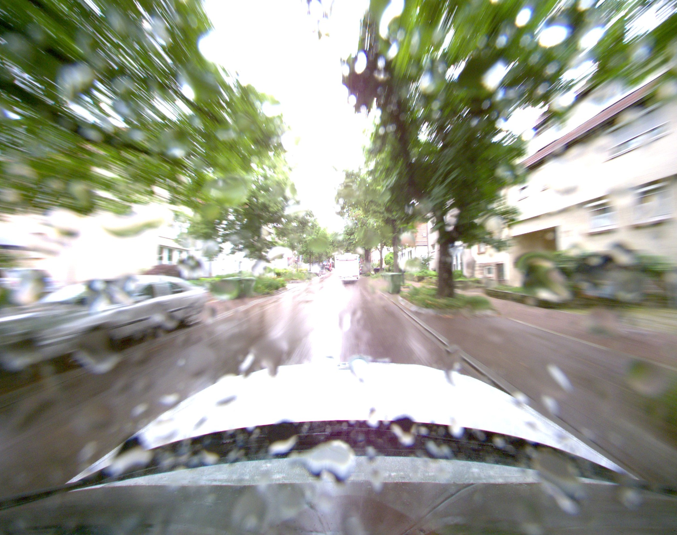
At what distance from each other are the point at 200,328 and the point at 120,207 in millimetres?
4344

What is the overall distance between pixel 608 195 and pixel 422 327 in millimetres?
10342

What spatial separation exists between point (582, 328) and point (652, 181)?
746cm

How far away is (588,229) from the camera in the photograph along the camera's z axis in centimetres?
1065

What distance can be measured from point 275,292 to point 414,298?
9217 mm

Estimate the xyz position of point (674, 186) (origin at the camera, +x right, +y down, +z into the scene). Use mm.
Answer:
(10774, -2570, 7898)

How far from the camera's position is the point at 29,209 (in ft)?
19.9

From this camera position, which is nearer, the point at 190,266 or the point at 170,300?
the point at 170,300

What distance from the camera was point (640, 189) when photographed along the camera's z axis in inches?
345

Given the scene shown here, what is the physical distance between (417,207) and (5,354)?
9.30 metres

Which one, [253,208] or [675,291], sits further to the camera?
[253,208]

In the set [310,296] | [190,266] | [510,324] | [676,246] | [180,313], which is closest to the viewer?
[510,324]

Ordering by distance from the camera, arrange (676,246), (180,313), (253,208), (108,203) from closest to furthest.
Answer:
(180,313) < (108,203) < (676,246) < (253,208)

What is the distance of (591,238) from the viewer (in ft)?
34.4

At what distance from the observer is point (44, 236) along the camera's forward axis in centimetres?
1340

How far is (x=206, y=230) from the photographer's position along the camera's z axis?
46.1ft

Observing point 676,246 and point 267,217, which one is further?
point 267,217

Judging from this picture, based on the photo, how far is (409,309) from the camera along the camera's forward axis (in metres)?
8.30

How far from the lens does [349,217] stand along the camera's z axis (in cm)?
3343

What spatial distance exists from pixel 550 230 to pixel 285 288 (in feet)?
56.4

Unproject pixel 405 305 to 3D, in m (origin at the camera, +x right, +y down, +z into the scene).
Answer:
(2.39, 1.34, 8.93)

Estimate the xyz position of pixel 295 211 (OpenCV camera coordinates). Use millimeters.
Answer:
(-2918, -3841, 17526)

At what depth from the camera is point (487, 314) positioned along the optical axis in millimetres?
7098
